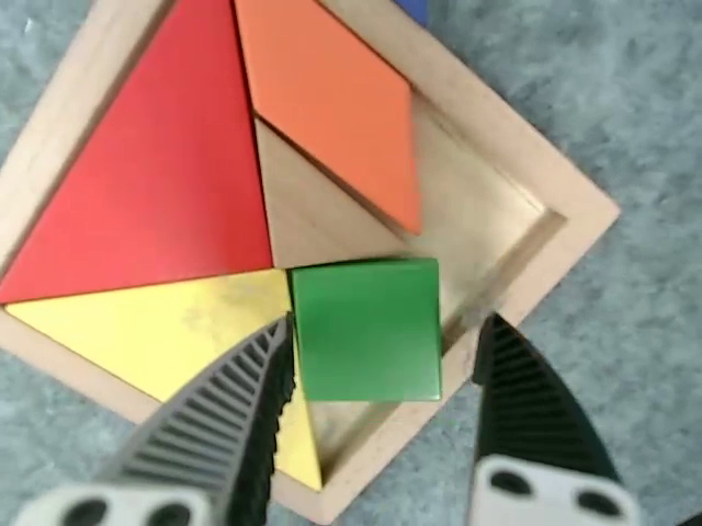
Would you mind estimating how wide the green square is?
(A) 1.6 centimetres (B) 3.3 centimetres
B

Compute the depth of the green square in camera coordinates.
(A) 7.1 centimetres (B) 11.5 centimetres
B

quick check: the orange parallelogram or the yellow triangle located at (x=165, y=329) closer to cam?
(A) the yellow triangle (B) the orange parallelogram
B

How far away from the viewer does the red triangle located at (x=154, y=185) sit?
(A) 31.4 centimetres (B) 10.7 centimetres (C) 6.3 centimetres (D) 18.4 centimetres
B

